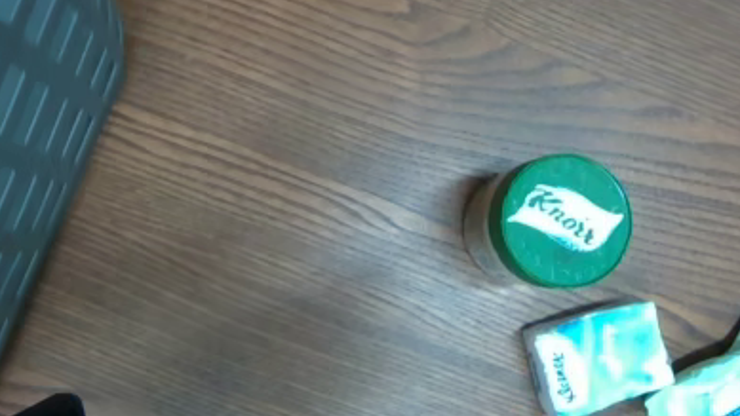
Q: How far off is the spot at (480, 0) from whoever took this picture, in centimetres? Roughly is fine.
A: 39 cm, roughly.
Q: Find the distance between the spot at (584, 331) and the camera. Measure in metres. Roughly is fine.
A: That's 0.35 m.
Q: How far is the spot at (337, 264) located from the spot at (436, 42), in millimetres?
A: That's roughly 150 mm.
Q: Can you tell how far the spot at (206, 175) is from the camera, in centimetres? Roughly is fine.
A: Around 37 cm.
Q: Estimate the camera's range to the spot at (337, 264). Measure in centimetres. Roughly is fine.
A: Looks like 37 cm.
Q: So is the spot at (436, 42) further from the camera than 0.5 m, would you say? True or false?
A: false
